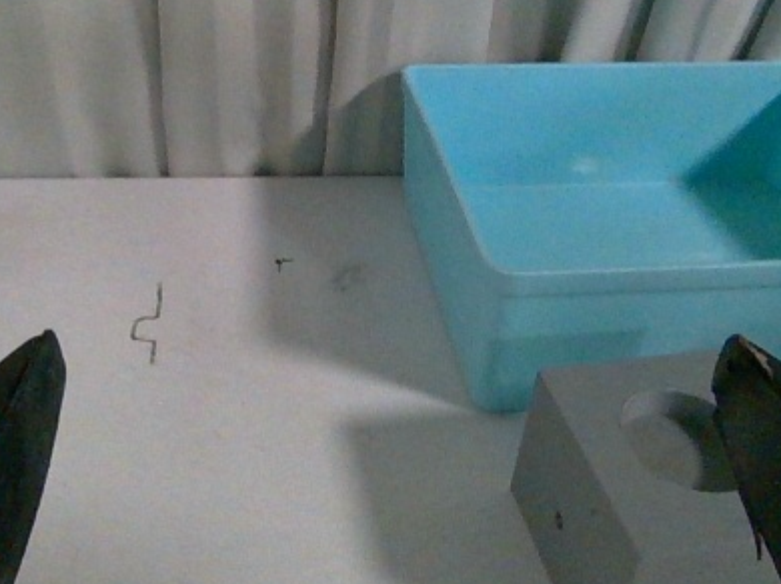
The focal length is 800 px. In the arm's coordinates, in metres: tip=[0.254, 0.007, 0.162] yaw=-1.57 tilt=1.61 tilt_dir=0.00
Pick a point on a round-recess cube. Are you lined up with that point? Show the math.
Round-recess cube: pixel (641, 523)
Spot straight below the gripper: below the image
Gap right in the image ≈ 0.119 m
Gap up in the image ≈ 0.110 m
Image right, in the arm's axes = (cos(yaw), sin(yaw)) = (cos(-1.57), sin(-1.57)) = (0.001, -1.000)
Image up, in the arm's axes = (-sin(yaw), cos(yaw)) = (1.000, 0.001)
Move = gap right × image right + gap up × image up = 0.119 × (0.001, -1.000) + 0.110 × (1.000, 0.001) = (0.110, -0.119) m
Target = tip + move = (0.254, 0.007) + (0.110, -0.119) = (0.364, -0.112) m
Length of the move = √(0.110² + (-0.119)²) = 0.162 m
Lined up (within 0.02 m)? 0.162 ≥ 0.02, so no
